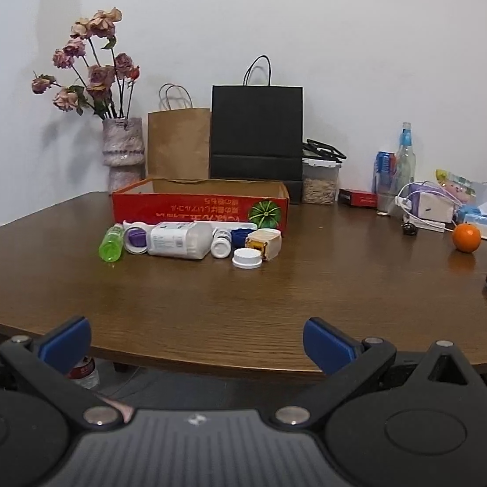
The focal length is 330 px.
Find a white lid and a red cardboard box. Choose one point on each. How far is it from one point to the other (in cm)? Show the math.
White lid: pixel (245, 257), depth: about 44.0 cm
Red cardboard box: pixel (152, 202), depth: about 58.7 cm
Gap in the image plane: about 17.4 cm
Depth gap = 58.7 - 44.0 = 14.7 cm
Straight-line distance = sqrt(gap in the image plane^2 + depth gap^2) = sqrt(17.4^2 + 14.7^2) = 22.8 cm
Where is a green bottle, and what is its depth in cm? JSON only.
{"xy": [110, 247], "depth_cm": 45.8}
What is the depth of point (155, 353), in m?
0.266
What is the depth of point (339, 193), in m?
0.901
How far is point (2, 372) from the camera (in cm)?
7.3
